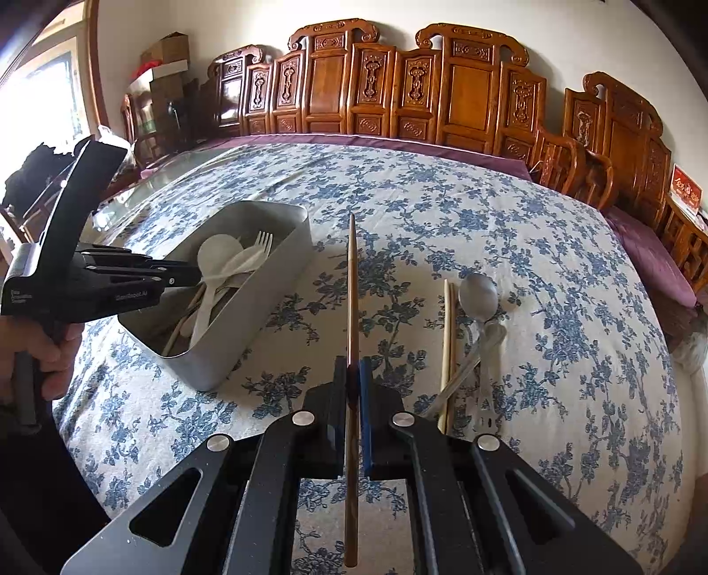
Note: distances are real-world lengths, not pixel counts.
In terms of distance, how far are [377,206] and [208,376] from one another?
1.037ft

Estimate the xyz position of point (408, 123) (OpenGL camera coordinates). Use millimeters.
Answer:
(256, 798, -1038)

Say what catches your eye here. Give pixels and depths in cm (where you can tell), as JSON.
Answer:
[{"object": "grey metal tray", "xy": [230, 333], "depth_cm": 19.2}, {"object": "dark wooden chopstick", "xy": [351, 282]}, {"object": "metal spoon", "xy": [478, 296], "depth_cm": 24.0}, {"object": "clear utensil", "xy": [489, 344]}, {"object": "white fork", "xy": [262, 242], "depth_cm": 29.0}]

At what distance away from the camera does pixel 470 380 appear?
0.635 feet

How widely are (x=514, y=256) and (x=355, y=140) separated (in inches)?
39.32

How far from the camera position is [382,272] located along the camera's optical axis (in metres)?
0.282

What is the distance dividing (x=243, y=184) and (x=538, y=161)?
1.064 metres

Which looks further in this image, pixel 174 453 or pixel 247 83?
pixel 247 83

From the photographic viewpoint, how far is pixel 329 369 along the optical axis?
20.7 centimetres

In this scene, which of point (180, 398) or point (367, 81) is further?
point (367, 81)

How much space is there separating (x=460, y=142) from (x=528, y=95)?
0.419m

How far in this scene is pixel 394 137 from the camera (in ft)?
3.606

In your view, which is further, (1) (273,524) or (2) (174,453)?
(2) (174,453)

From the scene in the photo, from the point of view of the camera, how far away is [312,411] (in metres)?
0.084

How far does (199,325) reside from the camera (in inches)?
8.28

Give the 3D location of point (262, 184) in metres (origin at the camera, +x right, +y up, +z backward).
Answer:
(-0.171, 0.216, -0.464)

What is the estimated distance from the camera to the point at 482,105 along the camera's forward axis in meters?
0.856

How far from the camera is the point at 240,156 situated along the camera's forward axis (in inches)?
24.48
